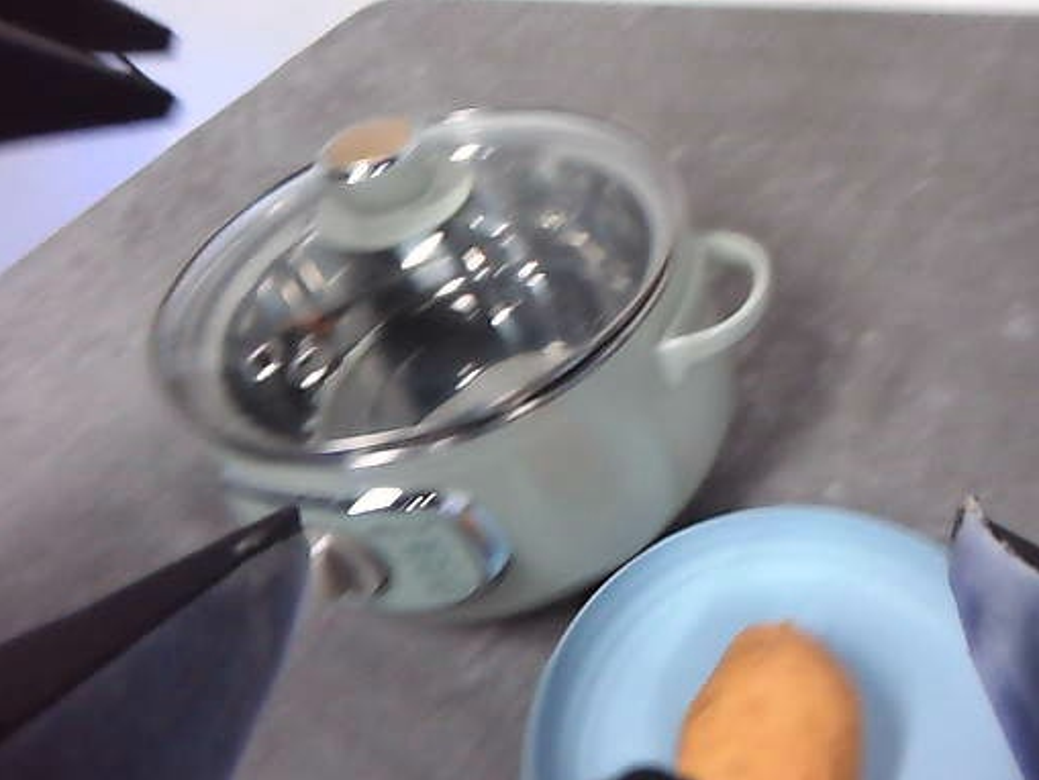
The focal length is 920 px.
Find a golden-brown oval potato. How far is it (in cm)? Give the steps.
Position in the image: (772, 723)
Opposite edges: (682, 735), (860, 735)
Span in the image = 860 − 682 = 178 px
True span ≈ 6.1 cm
Distance = focal length × true span ÷ span in the image = 920 × 6.1 ÷ 178 = 31.5 cm
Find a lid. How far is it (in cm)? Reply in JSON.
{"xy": [405, 290], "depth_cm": 50.6}
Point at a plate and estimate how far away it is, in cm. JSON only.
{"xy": [858, 580], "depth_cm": 39.8}
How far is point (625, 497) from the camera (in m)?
0.386
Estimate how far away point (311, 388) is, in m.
0.456
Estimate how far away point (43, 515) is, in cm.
55.3
